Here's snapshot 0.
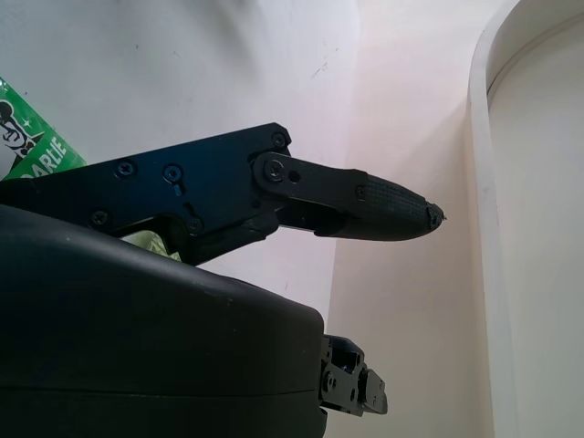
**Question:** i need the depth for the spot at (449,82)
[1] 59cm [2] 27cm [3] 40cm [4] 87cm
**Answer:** 1

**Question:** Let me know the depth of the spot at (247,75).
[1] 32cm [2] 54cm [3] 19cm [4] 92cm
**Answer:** 1

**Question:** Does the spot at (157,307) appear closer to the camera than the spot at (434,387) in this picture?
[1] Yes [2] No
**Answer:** 1

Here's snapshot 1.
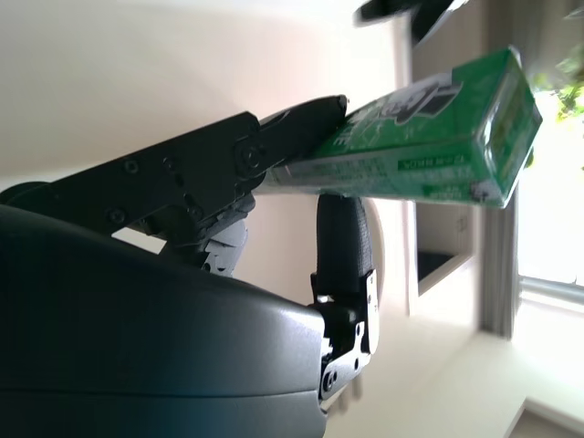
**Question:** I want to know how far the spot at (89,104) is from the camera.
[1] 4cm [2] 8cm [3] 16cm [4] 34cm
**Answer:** 4

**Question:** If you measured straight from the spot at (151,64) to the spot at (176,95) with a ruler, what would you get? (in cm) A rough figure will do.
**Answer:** 4cm

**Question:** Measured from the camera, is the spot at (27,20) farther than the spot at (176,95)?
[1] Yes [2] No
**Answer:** 2

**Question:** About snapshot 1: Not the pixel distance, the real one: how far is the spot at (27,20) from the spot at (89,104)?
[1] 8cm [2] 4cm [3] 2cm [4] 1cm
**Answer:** 1

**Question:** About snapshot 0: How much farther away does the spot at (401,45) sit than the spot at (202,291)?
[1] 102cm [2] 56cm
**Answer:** 2

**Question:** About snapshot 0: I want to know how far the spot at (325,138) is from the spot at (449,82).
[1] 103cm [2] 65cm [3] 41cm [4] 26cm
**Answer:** 4

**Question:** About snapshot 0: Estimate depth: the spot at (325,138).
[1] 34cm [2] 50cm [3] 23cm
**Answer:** 2

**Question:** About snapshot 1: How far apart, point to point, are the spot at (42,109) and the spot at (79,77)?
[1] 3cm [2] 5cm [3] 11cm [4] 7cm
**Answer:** 2

